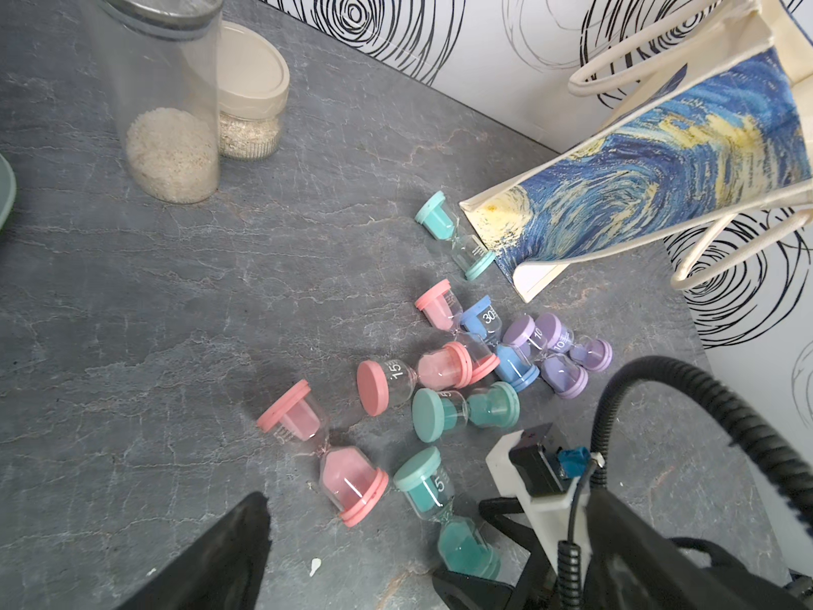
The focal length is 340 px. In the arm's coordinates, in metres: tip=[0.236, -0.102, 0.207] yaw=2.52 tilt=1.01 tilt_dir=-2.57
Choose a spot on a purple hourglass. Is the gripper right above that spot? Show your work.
Purple hourglass: at (545, 356)
Going straight down, the gripper lands at: (291, 488)
Gap right in the image ~ 0.272 m
Gap up in the image ~ 0.131 m
Image right, in the arm's axes = (cos(yaw), sin(yaw)) = (cos(2.52), sin(2.52)) = (-0.813, 0.582)
Image up, in the arm's axes = (-sin(yaw), cos(yaw)) = (-0.582, -0.813)
Move = gap right * image right + gap up * image up = 0.272 * (-0.813, 0.582) + 0.131 * (-0.582, -0.813) = (-0.297, 0.052) m
Goal = tip + move = (0.236, -0.102) + (-0.297, 0.052) = (-0.061, -0.050) m
Distance to move = sqrt((-0.297)**2 + 0.052**2) = 0.302 m
Lined up (within 0.02 m)? 0.302 >= 0.02, so no
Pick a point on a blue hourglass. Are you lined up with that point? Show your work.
Blue hourglass: at (495, 338)
Going straight down, the gripper lands at: (291, 488)
Gap right in the image ~ 0.203 m
Gap up in the image ~ 0.143 m
Image right, in the arm's axes = (cos(yaw), sin(yaw)) = (cos(2.52), sin(2.52)) = (-0.813, 0.582)
Image up, in the arm's axes = (-sin(yaw), cos(yaw)) = (-0.582, -0.813)
Move = gap right * image right + gap up * image up = 0.203 * (-0.813, 0.582) + 0.143 * (-0.582, -0.813) = (-0.248, 0.002) m
Goal = tip + move = (0.236, -0.102) + (-0.248, 0.002) = (-0.012, -0.100) m
Distance to move = sqrt((-0.248)**2 + 0.002**2) = 0.248 m
Lined up (within 0.02 m)? 0.248 >= 0.02, so no
